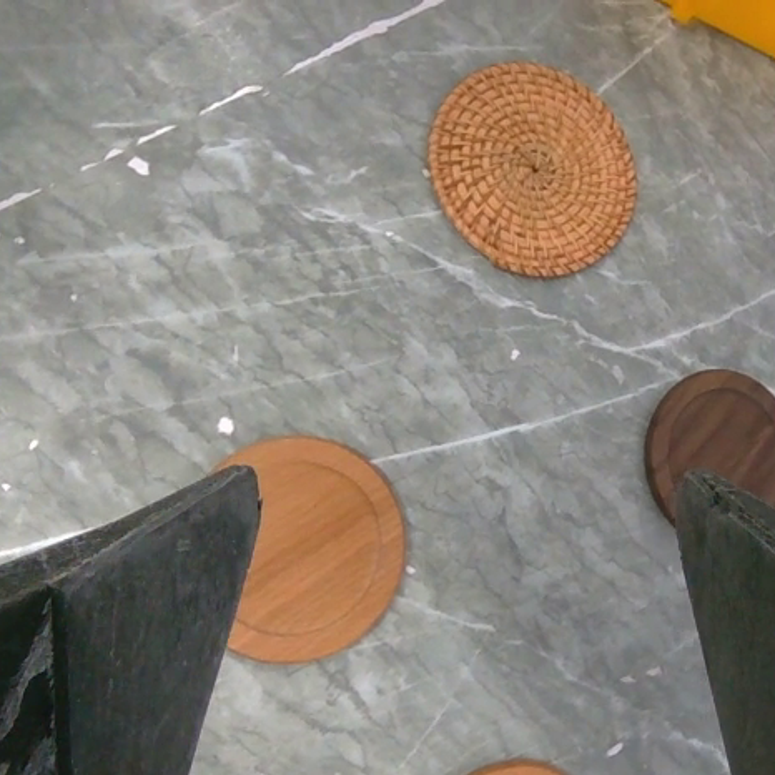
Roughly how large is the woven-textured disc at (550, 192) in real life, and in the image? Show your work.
Physical size ≈ 10.5 cm
Edges: (466, 80), (599, 257)
Size in the image = √((599 − 466)² + (257 − 80)²) = 221 px
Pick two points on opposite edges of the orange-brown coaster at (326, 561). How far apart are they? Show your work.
Physical size ≈ 8.8 cm
Edges: (307, 438), (320, 657)
Size in the image = √((320 − 307)² + (657 − 438)²) = 219 px
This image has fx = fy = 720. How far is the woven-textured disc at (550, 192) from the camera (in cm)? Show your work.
Distance from the camera = focal length × physical size / size in the image = 720 × 10.5 / 221 = 34.2 cm
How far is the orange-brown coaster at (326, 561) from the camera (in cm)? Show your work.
Distance from the camera = focal length × physical size / size in the image = 720 × 8.8 / 219 = 28.9 cm
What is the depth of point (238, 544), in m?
0.140
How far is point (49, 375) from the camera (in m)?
0.274
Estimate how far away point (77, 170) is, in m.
0.286
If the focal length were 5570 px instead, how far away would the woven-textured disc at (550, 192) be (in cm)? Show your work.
Distance from the camera = focal length × physical size / size in the image = 5570 × 10.5 / 221 = 264.6 cm
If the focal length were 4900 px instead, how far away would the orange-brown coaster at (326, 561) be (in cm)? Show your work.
Distance from the camera = focal length × physical size / size in the image = 4900 × 8.8 / 219 = 196.9 cm
